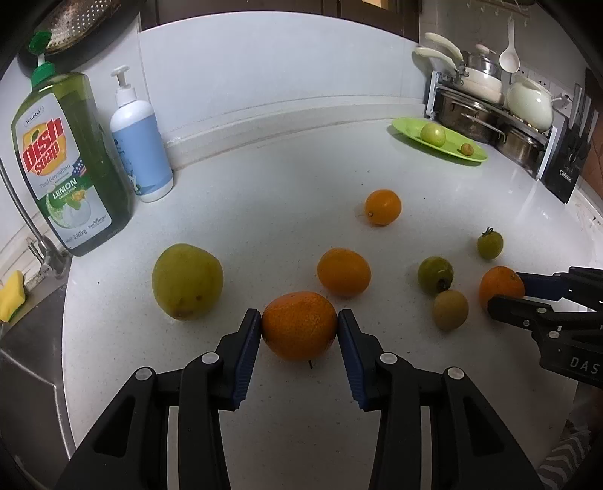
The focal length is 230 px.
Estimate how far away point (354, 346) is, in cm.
8.7
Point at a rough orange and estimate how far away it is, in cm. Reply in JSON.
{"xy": [299, 326], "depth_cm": 10.4}
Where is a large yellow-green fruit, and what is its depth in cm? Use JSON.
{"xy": [187, 281], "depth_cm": 12.2}
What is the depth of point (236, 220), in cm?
22.0
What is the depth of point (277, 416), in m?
0.107
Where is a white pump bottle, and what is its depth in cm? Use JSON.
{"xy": [141, 147], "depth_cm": 20.3}
